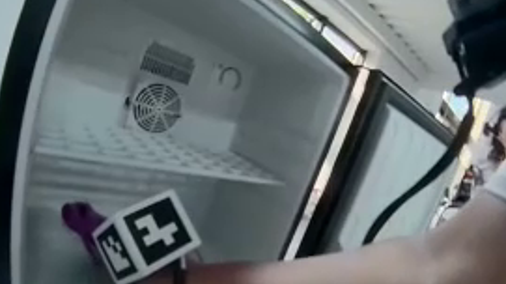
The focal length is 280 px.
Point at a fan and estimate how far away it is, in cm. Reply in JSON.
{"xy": [155, 101], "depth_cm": 39.9}
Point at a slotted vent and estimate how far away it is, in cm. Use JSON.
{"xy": [163, 62], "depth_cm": 38.4}
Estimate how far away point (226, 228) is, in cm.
51.2
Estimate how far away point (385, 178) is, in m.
0.455
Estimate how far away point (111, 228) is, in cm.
23.6
